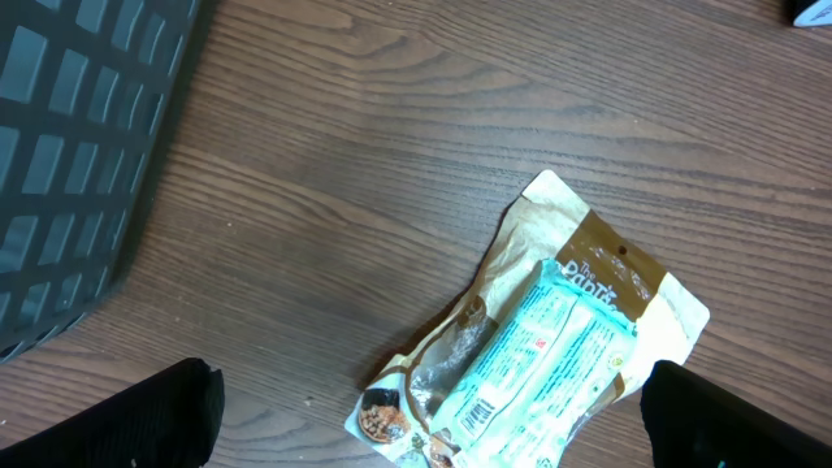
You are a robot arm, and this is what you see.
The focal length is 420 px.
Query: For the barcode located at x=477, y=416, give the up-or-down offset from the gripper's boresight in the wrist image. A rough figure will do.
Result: 14 centimeters down
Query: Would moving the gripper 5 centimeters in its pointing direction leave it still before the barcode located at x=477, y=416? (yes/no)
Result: yes
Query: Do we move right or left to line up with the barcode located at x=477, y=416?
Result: right
